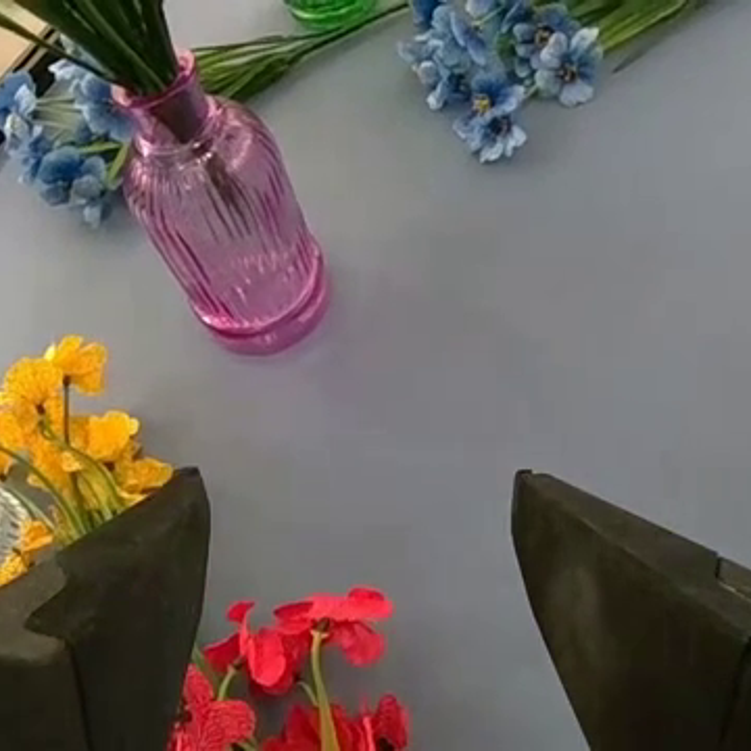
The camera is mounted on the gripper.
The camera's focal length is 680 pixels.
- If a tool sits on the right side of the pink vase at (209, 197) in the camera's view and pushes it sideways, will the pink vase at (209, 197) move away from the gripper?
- Yes.
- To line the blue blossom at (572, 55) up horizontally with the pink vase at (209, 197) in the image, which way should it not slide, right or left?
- Right.
